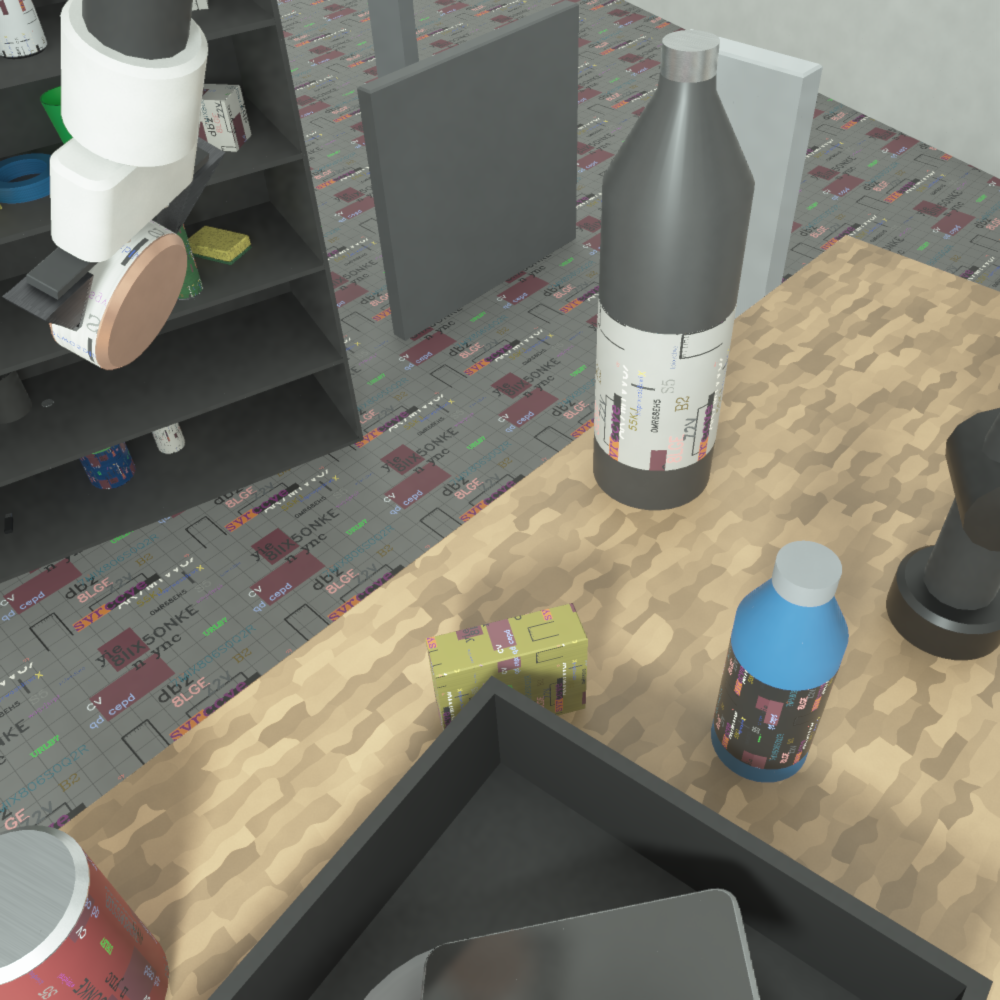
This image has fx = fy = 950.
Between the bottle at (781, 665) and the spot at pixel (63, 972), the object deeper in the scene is the bottle at (781, 665).
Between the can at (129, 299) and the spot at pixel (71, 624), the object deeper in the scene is the spot at pixel (71, 624).
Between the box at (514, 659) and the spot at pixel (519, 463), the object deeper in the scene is the spot at pixel (519, 463).
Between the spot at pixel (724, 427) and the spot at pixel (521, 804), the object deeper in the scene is the spot at pixel (724, 427).
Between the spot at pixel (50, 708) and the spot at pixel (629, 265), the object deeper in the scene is the spot at pixel (50, 708).
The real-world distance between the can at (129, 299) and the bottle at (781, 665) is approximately 382 mm.
